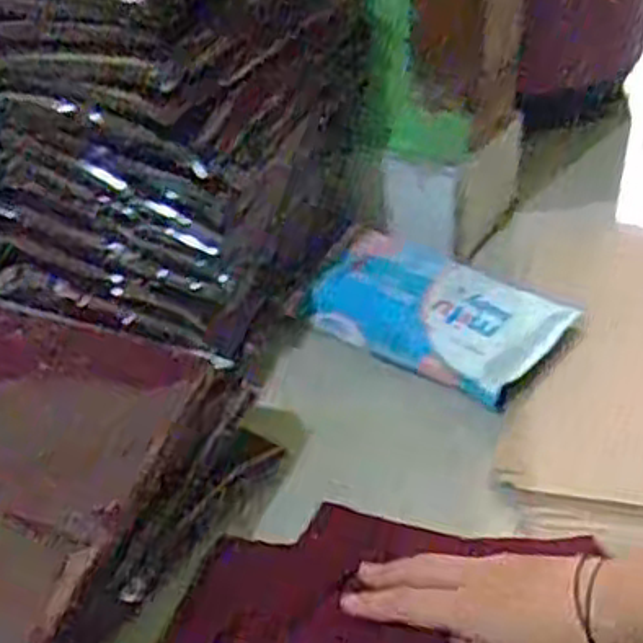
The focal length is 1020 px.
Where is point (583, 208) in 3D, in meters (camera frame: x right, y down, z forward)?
(0.218, -0.095, 0.835)

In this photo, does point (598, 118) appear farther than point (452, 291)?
Yes

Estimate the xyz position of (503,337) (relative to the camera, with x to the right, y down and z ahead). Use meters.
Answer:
(0.119, 0.010, 0.661)

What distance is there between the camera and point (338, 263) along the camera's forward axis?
0.708m

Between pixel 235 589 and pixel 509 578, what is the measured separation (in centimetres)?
15.8

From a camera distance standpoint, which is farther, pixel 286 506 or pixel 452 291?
pixel 452 291

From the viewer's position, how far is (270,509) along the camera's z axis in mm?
581

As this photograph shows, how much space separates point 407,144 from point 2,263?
290 mm

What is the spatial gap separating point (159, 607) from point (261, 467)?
0.094m

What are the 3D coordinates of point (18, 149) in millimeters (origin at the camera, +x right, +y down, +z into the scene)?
(-186, -107, 660)

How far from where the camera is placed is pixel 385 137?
0.745m

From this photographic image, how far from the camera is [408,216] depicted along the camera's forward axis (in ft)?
2.640

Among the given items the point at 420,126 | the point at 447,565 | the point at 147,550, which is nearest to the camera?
the point at 447,565

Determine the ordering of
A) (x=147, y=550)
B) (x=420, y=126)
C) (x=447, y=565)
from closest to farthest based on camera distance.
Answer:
(x=447, y=565) → (x=147, y=550) → (x=420, y=126)

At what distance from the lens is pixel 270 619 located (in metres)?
0.559

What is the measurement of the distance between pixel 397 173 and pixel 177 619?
37.0 centimetres

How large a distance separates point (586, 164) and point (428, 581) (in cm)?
42.2

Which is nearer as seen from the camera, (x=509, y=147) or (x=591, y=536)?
(x=591, y=536)

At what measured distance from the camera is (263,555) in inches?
22.44

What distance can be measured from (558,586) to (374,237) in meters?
0.335

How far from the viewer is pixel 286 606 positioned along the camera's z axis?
564 millimetres

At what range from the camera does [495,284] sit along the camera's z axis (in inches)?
27.38

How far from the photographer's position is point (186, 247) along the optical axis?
63.4cm
